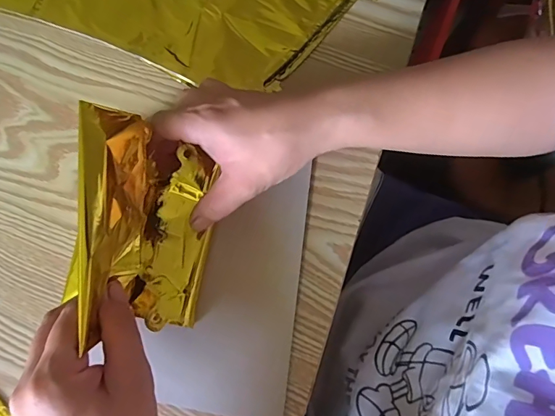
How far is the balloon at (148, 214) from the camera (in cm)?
27.9
